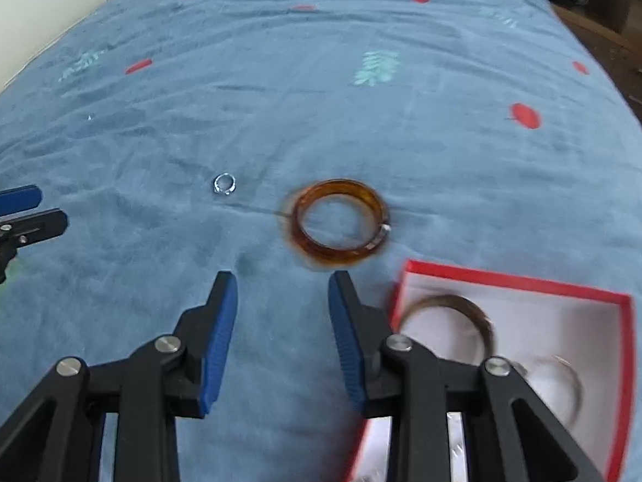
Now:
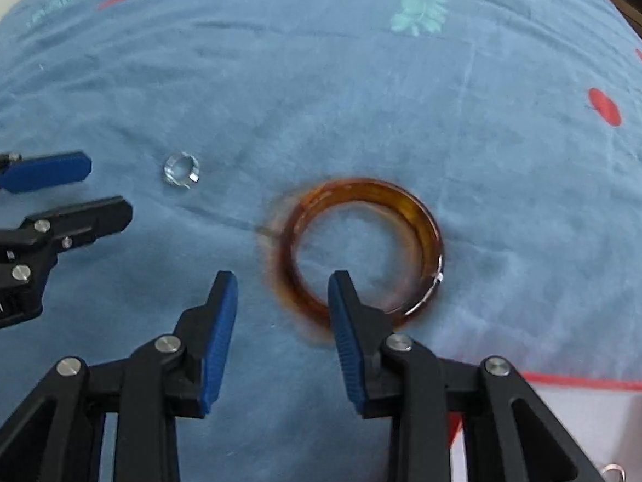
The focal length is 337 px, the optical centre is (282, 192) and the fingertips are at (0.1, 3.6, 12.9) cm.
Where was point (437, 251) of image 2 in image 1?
[385, 216]
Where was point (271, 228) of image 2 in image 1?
[285, 212]
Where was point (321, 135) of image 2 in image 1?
[310, 157]
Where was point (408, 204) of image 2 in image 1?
[366, 192]
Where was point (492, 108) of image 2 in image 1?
[425, 130]
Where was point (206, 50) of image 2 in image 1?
[228, 106]
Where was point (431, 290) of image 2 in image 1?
[382, 236]
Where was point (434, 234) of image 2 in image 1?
[382, 208]
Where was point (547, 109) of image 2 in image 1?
[469, 125]
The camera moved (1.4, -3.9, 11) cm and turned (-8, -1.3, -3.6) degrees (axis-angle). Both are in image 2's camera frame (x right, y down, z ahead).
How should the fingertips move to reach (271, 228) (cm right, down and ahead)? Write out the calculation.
In image 1: (285, 212)
Lens distortion: small
Corrected for the turn = (285, 212) rotated by (8, 1.3, 3.6) degrees = (293, 165)
Disparity in y = 165 - 228 = -63 px
Pixels from centre = 165 - 192 = -27 px
Depth = (focal length · move down - pixels from centre · move ahead) / disparity = (337 · (-3.9) - (-27) · 11) / (-63) = (-1314.3 - (-297)) / (-63) = -1017.3 / (-63) = 16.1 cm
Right of the camera = (x - centre x) · depth / focal length = (271 - 282) · 16.1 / 337 = -0.5 cm
Down from the camera = (y - centre y) · depth / focal length = (228 - 192) · 16.1 / 337 = 1.7 cm
Offset = (right, down, depth) - fingertips = (-0.5, 1.7, 16.1) - (0.1, 3.6, 12.9) = (-0.6, -1.9, 3.2) cm
Between the fingers? no
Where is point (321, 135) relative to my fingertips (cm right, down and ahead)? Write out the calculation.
In image 1: (310, 157)
Lens distortion: too large to triangulate
Depth by eye ≈ 18.6 cm
Right of the camera = (x - centre x) · depth / focal length = (321 - 282) · 18.6 / 337 = 2.2 cm
Down from the camera = (y - centre y) · depth / focal length = (135 - 192) · 18.6 / 337 = -3.1 cm
Offset = (right, down, depth) - fingertips = (2.2, -3.1, 18.6) - (0.1, 3.6, 12.9) = (2.1, -6.7, 5.7) cm
Between the fingers? no
